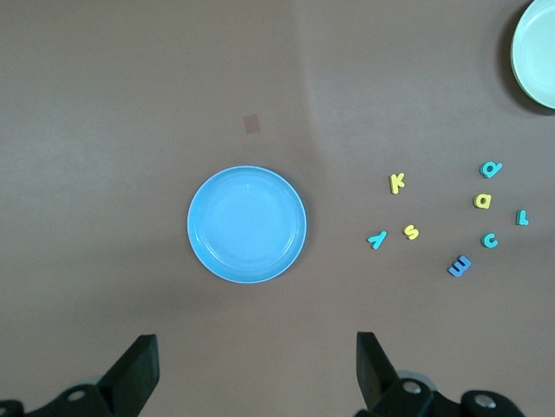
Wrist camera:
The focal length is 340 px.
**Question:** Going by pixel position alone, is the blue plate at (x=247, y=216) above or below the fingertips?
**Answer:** Above.

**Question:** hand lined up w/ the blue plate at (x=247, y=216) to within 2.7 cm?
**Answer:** No.

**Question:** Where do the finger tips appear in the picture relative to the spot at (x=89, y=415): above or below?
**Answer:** Above.

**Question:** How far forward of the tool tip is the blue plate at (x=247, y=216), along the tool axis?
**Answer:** 41.6 cm.

